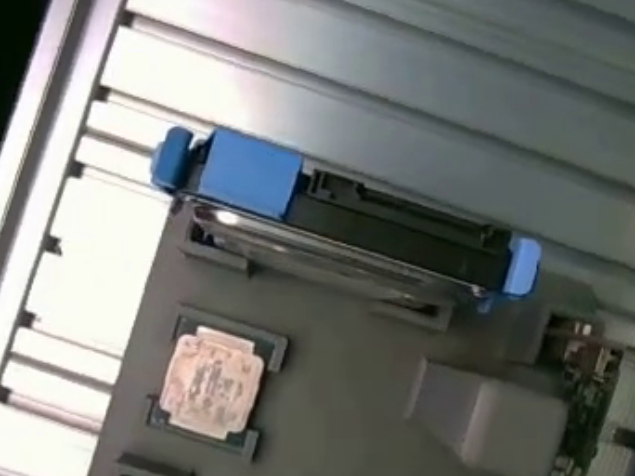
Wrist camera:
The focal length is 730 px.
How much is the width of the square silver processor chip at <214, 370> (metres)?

Somewhere near 0.044 m.

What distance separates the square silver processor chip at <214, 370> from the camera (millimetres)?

Estimated at 346 mm.

